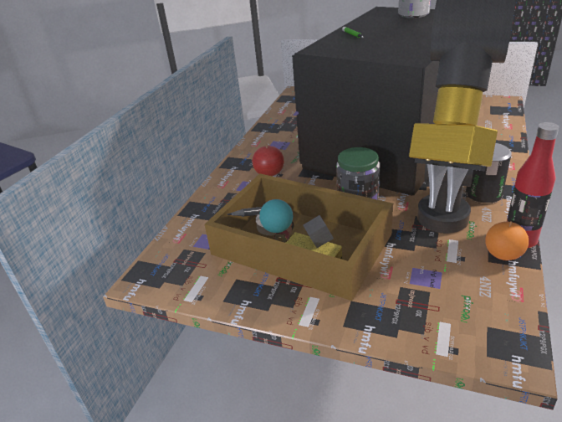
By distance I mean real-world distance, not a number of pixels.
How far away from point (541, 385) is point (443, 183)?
38.2cm

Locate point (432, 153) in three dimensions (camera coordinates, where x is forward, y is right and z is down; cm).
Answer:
(58.1, 18.3, -6.9)

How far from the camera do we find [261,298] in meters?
0.843

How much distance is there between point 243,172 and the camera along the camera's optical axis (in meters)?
1.210

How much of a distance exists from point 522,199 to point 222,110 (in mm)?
1077

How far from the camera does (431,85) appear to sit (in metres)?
0.957

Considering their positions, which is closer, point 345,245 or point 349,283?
point 349,283

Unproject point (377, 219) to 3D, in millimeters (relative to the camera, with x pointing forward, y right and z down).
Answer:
(876, 176, 16)

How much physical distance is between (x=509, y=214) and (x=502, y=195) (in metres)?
0.138

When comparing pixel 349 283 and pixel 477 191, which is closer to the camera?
pixel 349 283

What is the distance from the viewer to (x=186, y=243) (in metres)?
0.990

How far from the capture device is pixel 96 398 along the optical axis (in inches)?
47.71

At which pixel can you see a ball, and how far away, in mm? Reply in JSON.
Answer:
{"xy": [276, 216], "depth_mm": 874}

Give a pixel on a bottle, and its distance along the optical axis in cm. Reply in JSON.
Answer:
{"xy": [534, 184], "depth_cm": 81.6}

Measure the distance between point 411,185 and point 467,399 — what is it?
0.660 metres

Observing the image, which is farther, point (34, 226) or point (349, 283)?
point (34, 226)

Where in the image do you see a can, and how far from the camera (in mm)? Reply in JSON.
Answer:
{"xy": [491, 178], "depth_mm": 973}

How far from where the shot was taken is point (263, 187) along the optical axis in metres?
1.047

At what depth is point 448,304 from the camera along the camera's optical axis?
0.795 m

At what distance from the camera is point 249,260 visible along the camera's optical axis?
0.902 m

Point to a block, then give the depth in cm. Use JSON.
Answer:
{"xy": [318, 231], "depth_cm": 86.6}
